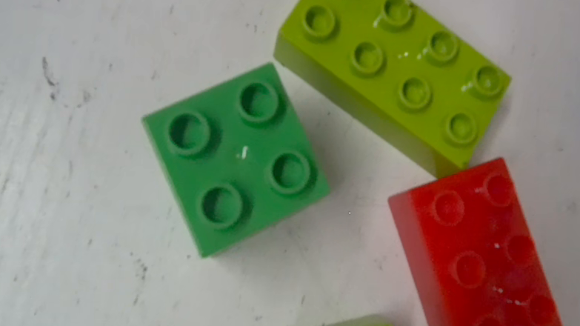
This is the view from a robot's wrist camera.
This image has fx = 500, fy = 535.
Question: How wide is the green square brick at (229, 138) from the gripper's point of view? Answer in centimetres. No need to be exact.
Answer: 3

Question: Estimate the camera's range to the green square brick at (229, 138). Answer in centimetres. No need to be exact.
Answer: 11

